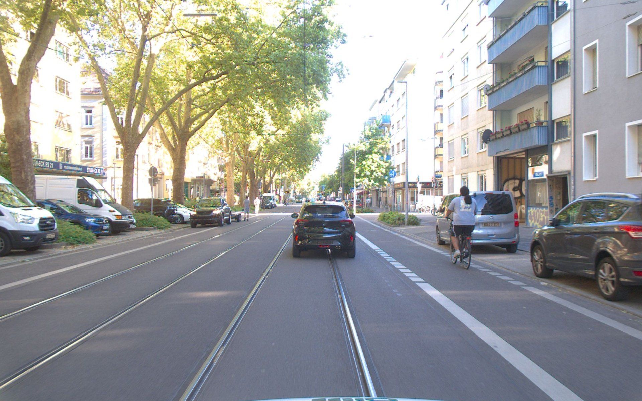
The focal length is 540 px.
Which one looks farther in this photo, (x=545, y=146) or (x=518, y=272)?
(x=545, y=146)

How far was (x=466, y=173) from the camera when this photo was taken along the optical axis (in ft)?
130

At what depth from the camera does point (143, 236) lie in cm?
2519

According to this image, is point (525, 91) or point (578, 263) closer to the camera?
point (578, 263)

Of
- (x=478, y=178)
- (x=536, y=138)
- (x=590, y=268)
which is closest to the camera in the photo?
(x=590, y=268)

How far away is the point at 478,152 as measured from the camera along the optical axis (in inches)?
1436

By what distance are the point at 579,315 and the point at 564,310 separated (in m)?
0.36

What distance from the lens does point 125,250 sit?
1732cm

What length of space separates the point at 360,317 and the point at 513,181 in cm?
2791

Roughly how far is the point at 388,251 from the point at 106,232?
40.3 feet

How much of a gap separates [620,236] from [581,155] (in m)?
14.8

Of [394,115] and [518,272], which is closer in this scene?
[518,272]

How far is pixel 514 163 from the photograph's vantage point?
106ft

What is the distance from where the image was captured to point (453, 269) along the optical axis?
12.6 meters

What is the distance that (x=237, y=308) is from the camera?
766cm

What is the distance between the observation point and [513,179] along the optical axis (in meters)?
32.7

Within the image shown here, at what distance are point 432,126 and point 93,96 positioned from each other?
38962 mm

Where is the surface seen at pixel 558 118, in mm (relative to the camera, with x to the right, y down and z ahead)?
(10652, -3471, 24781)

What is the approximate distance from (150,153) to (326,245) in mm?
60861

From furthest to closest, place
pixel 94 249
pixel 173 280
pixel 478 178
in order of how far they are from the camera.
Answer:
pixel 478 178 → pixel 94 249 → pixel 173 280

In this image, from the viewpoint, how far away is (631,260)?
27.5ft

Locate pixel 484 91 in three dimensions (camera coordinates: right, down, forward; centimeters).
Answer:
(959, -615, 3282)

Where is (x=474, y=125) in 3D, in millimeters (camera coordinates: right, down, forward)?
(10247, -4711, 37228)
